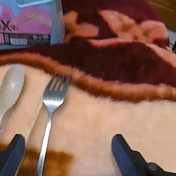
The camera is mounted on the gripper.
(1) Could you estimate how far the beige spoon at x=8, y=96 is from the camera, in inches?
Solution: 5.9 in
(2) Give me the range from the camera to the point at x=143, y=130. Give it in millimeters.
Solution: 139 mm
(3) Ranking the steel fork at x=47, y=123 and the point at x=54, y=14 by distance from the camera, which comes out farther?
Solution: The point at x=54, y=14
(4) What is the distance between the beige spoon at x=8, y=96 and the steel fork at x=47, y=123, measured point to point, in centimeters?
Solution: 5.6 cm
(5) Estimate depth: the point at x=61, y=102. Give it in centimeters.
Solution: 14.6 cm
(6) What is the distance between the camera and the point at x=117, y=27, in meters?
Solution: 0.238 m
